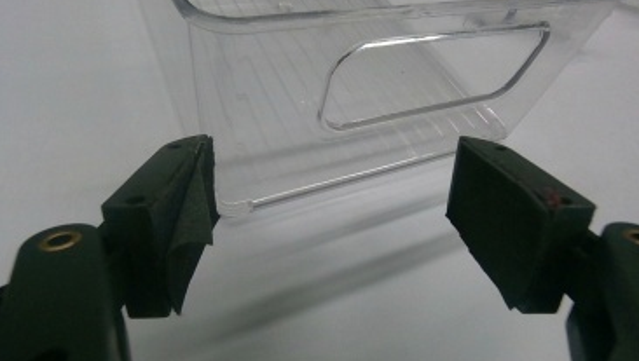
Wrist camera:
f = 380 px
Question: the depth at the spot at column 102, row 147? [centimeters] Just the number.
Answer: 14.7

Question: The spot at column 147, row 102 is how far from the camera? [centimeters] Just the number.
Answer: 16.6

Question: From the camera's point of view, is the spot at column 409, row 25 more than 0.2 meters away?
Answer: No.

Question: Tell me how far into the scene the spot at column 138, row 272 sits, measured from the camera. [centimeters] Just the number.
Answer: 7.3

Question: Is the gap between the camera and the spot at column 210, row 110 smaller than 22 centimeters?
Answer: Yes.

